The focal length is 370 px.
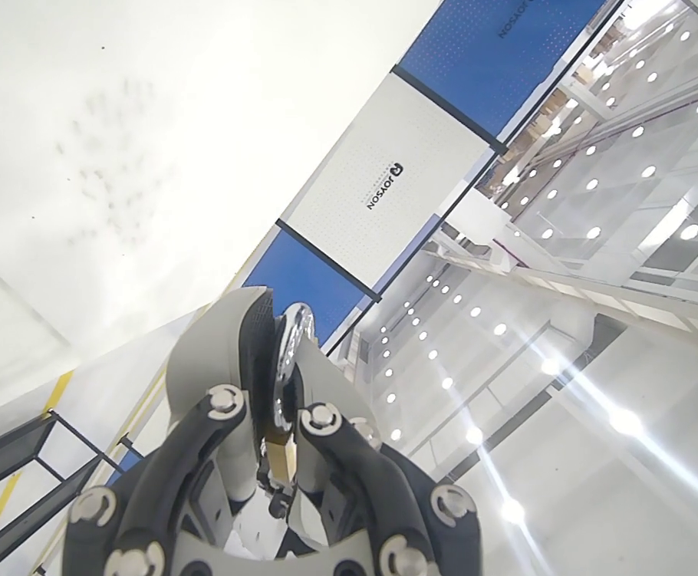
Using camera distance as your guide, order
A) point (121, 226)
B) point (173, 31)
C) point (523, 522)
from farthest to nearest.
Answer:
point (523, 522), point (121, 226), point (173, 31)

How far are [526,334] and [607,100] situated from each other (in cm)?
650.2

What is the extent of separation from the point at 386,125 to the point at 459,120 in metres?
0.521

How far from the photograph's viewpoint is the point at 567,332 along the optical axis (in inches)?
364.05

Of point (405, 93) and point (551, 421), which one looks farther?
point (551, 421)

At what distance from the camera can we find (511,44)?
2804 mm

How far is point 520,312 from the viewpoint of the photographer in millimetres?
10132

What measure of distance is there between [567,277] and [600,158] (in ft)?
12.407

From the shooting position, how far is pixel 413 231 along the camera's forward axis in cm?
308.3

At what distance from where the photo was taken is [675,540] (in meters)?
5.460

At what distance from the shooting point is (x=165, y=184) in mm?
258

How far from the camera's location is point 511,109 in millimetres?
2872

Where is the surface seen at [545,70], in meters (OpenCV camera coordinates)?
(1.330, -1.479, 2.802)

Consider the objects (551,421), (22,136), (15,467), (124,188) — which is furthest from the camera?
(551,421)

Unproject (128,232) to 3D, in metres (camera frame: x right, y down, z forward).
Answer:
(-0.165, -0.043, 0.258)

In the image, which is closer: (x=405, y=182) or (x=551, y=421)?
(x=405, y=182)

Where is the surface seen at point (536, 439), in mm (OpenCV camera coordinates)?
(4044, 3281, 8250)

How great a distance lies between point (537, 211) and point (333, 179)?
1021.3 cm

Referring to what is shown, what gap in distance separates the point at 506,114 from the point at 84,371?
3334 mm

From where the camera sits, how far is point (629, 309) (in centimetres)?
832.4

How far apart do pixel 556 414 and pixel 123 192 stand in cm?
972.6

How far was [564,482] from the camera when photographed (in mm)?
7318

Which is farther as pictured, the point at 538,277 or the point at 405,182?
the point at 538,277
